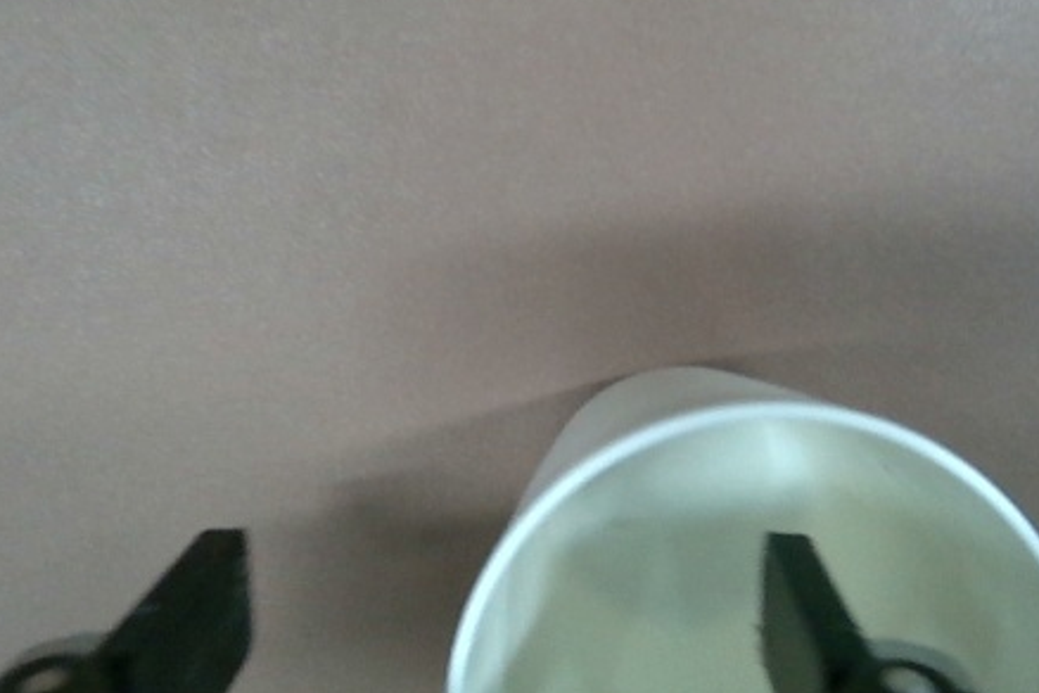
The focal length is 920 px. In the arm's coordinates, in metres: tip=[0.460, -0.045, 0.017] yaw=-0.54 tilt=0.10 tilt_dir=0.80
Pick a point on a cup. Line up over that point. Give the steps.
Cup: at (606, 658)
Spot straight below the gripper: (504, 588)
Error right in the image ≈ 0.019 m
Error up in the image ≈ -0.020 m
Image right, in the arm's axes = (cos(yaw), sin(yaw)) = (cos(-0.54), sin(-0.54)) = (0.858, -0.514)
Image up, in the arm's axes = (-sin(yaw), cos(yaw)) = (0.514, 0.858)
Move = error right * image right + error up * image up = 0.019 * (0.858, -0.514) + (-0.020) * (0.514, 0.858) = (0.006, -0.027) m
Target = tip + move = (0.460, -0.045) + (0.006, -0.027) = (0.466, -0.072) m
Length of the move = sqrt(0.006^2 + (-0.027)^2) = 0.028 m
Lined up before the move (within 0.02 m)? 0.028 >= 0.02, so no
